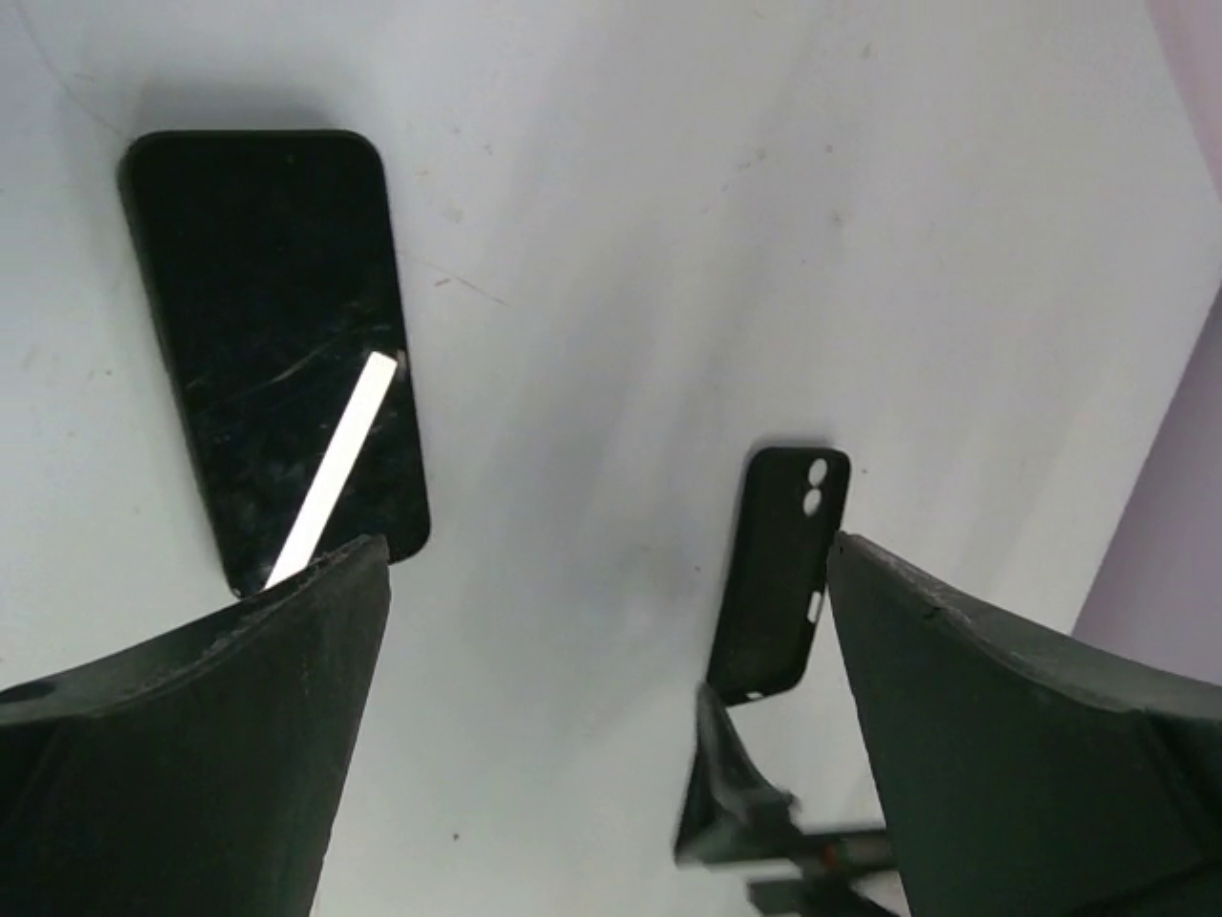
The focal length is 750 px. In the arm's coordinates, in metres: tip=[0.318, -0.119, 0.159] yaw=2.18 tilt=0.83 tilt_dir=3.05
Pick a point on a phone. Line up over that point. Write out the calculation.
Phone: pixel (260, 228)
Going straight down, the gripper lands at: (388, 413)
Offset right in the image ≈ -0.033 m
Offset up in the image ≈ 0.061 m
Image right, in the arm's axes = (cos(yaw), sin(yaw)) = (cos(2.18), sin(2.18)) = (-0.572, 0.820)
Image up, in the arm's axes = (-sin(yaw), cos(yaw)) = (-0.820, -0.572)
Move = offset right × image right + offset up × image up = -0.033 × (-0.572, 0.820) + 0.061 × (-0.820, -0.572) = (-0.031, -0.062) m
Target = tip + move = (0.318, -0.119) + (-0.031, -0.062) = (0.287, -0.181) m
Length of the move = √((-0.031)² + (-0.062)²) = 0.069 m
Lined up already (within 0.02 m)? 0.069 ≥ 0.02, so no
